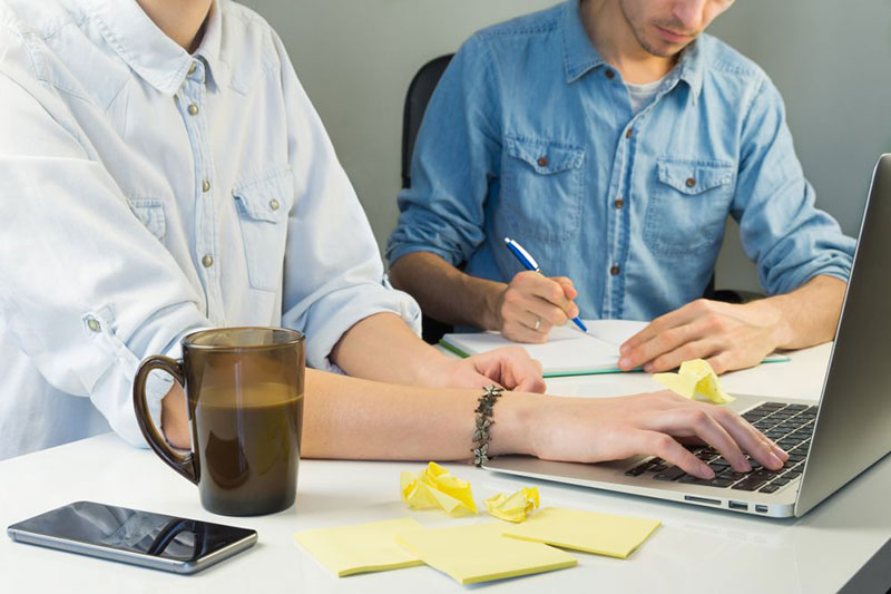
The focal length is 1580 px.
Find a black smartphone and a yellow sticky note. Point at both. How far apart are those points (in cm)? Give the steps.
Black smartphone: at (134, 537), depth ≈ 86.7 cm
Yellow sticky note: at (481, 554), depth ≈ 85.7 cm
Gap across the image ≈ 19.0 cm
Depth gap = 86.7 - 85.7 = 1.0 cm
Distance = √(gap across the image² + depth gap²) = √(19.0² + 1.0²) = 19.0 cm
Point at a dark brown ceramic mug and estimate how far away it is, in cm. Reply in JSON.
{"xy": [235, 417], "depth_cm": 90.1}
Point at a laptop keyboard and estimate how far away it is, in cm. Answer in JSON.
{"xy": [759, 478], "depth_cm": 96.5}
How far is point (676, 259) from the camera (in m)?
1.915
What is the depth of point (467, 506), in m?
0.927
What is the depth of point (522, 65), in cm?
191.8
